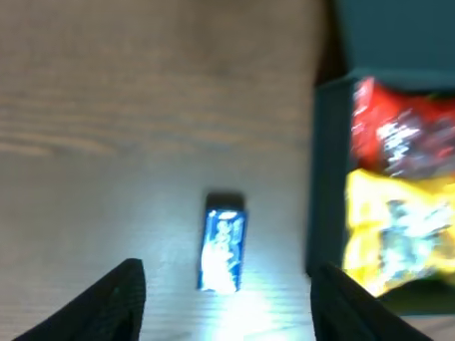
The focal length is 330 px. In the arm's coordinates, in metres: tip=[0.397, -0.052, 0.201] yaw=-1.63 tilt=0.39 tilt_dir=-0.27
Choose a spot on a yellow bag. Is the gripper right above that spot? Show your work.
Yellow bag: pixel (428, 224)
Spot straight below the gripper: (206, 180)
Offset right in the picture ~ 0.167 m
Offset up in the picture ~ -0.024 m
Picture right, in the arm's axes = (cos(yaw), sin(yaw)) = (cos(-1.63), sin(-1.63)) = (-0.059, -0.998)
Picture up, in the arm's axes = (-sin(yaw), cos(yaw)) = (0.998, -0.059)
Move = offset right * picture right + offset up * picture up = 0.167 * (-0.059, -0.998) + (-0.024) * (0.998, -0.059) = (-0.034, -0.165) m
Target = tip + move = (0.397, -0.052) + (-0.034, -0.165) = (0.363, -0.217) m
Length of the move = sqrt((-0.034)**2 + (-0.165)**2) = 0.168 m
Lined up (within 0.02 m)? 0.168 >= 0.02, so no
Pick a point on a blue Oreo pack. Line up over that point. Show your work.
Blue Oreo pack: pixel (225, 230)
Spot straight below the gripper: (206, 180)
Offset right in the picture ~ 0.017 m
Offset up in the picture ~ -0.042 m
Picture right, in the arm's axes = (cos(yaw), sin(yaw)) = (cos(-1.63), sin(-1.63)) = (-0.059, -0.998)
Picture up, in the arm's axes = (-sin(yaw), cos(yaw)) = (0.998, -0.059)
Move = offset right * picture right + offset up * picture up = 0.017 * (-0.059, -0.998) + (-0.042) * (0.998, -0.059) = (-0.043, -0.014) m
Target = tip + move = (0.397, -0.052) + (-0.043, -0.014) = (0.354, -0.066) m
Length of the move = sqrt((-0.043)**2 + (-0.014)**2) = 0.045 m
Lined up before moving (within 0.02 m)? 0.045 >= 0.02, so no
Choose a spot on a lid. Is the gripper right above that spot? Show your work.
Lid: pixel (428, 30)
Spot straight below the gripper: (206, 180)
Offset right in the picture ~ 0.161 m
Offset up in the picture ~ 0.121 m
Picture right, in the arm's axes = (cos(yaw), sin(yaw)) = (cos(-1.63), sin(-1.63)) = (-0.059, -0.998)
Picture up, in the arm's axes = (-sin(yaw), cos(yaw)) = (0.998, -0.059)
Move = offset right * picture right + offset up * picture up = 0.161 * (-0.059, -0.998) + 0.121 * (0.998, -0.059) = (0.111, -0.168) m
Target = tip + move = (0.397, -0.052) + (0.111, -0.168) = (0.508, -0.220) m
Length of the move = sqrt(0.111**2 + (-0.168)**2) = 0.201 m
Lined up (within 0.02 m)? 0.201 >= 0.02, so no
